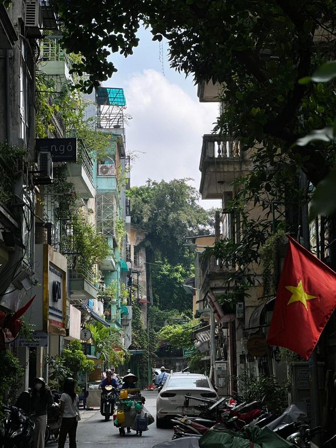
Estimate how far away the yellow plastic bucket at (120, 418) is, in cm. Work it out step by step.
Edge pixels: (120, 410), (121, 425)
Actual size ≈ 36.2 cm
Apparent size = √((121 - 120)² + (425 - 410)²) = 15 px
Focal length ≈ 710 px
Distance from the camera = focal length · actual size / apparent size = 710 · 36.2 / 15 = 1713.5 cm
